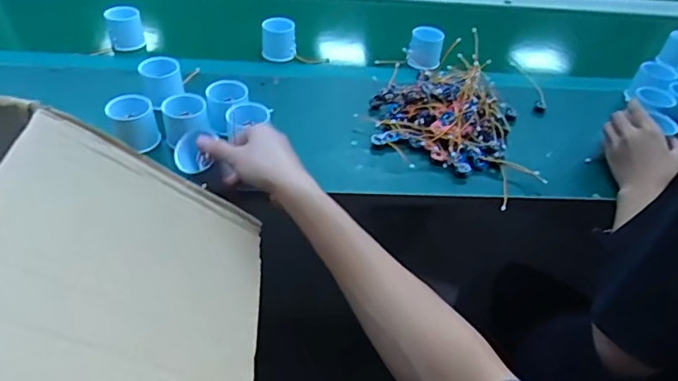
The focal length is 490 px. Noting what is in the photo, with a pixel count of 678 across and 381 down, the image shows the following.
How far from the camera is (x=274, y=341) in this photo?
3.584ft

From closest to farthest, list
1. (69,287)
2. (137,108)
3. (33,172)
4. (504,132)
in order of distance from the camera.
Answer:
1. (69,287)
2. (33,172)
3. (137,108)
4. (504,132)

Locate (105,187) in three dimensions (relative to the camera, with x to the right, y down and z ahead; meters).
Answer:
(-0.180, -0.002, 0.381)

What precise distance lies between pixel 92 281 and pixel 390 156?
1.311 feet

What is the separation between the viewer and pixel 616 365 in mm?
469

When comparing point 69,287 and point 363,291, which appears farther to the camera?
point 363,291

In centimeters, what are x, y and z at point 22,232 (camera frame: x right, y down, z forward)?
(-19.9, 2.7, 31.0)

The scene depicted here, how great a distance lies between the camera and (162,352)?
323mm

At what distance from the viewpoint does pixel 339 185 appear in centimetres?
64.6

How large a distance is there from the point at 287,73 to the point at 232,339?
488 mm

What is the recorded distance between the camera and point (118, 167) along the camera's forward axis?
39.7 centimetres

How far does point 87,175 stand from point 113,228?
4.7 cm

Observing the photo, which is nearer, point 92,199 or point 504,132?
point 92,199

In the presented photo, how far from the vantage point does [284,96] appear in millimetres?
715

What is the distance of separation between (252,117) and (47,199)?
0.977 feet

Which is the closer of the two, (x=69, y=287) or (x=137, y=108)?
(x=69, y=287)

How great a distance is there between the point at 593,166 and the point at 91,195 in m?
0.584

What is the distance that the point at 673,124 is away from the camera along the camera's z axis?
612 millimetres

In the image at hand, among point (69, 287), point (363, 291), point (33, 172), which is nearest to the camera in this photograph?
point (69, 287)

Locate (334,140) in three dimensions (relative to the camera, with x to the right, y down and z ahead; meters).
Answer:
(-0.006, -0.068, 0.671)

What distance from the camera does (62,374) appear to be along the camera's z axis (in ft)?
0.899

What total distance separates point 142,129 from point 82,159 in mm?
227

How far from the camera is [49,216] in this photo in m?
0.332
